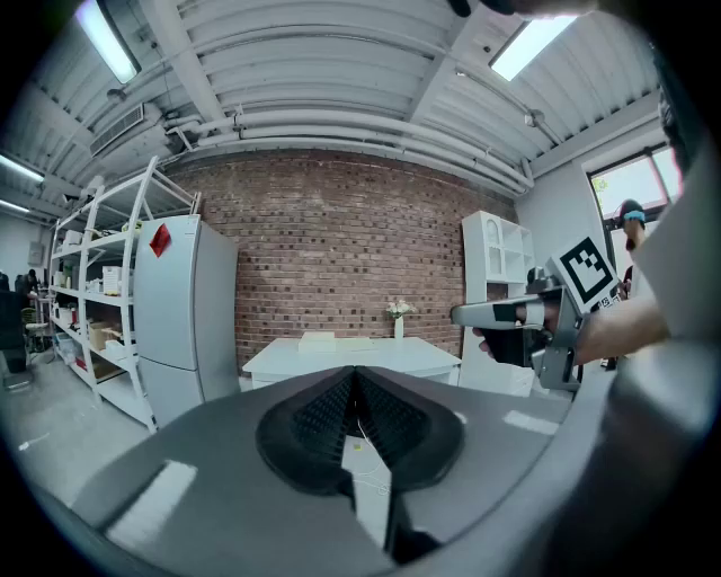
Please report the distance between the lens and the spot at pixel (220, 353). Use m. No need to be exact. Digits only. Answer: 0.9
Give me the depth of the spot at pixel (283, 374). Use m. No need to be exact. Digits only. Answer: 0.7
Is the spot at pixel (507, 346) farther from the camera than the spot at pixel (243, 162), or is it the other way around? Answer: spot at pixel (243, 162)
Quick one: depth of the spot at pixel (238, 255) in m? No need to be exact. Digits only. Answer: 1.3
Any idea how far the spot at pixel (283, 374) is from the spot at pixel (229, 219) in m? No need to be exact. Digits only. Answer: 1.4
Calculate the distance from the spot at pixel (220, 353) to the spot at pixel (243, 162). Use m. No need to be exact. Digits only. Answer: 1.8
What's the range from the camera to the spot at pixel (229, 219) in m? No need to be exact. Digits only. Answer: 1.3
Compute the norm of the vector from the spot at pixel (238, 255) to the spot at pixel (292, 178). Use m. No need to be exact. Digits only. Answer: 0.9
